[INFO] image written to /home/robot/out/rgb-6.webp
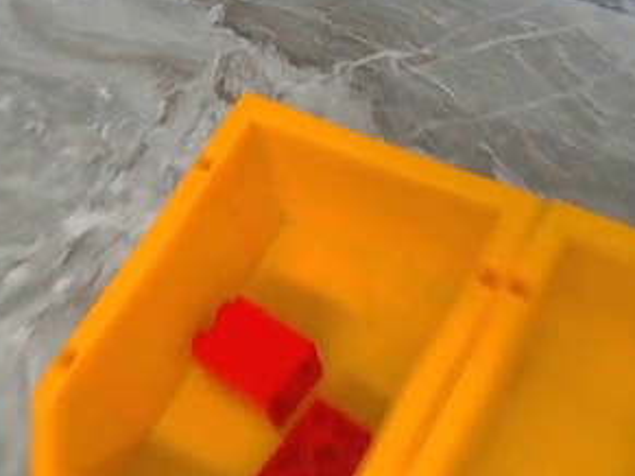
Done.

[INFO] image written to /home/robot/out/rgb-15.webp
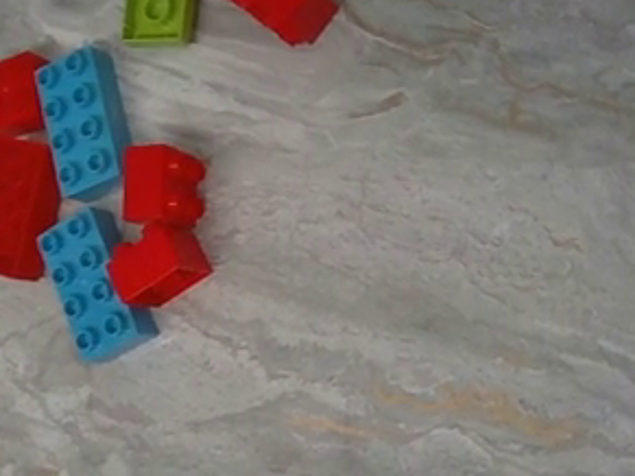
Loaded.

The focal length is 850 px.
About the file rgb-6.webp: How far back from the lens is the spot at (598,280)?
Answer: It's roughly 29.8 cm from the lens.
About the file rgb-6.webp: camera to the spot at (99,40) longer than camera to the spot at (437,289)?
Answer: yes
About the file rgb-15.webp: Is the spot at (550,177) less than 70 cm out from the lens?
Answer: yes
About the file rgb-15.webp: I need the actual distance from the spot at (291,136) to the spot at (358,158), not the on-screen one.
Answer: Estimated: 3.1 cm.
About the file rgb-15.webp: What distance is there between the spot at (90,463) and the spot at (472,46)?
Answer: Somewhere around 24.4 cm.
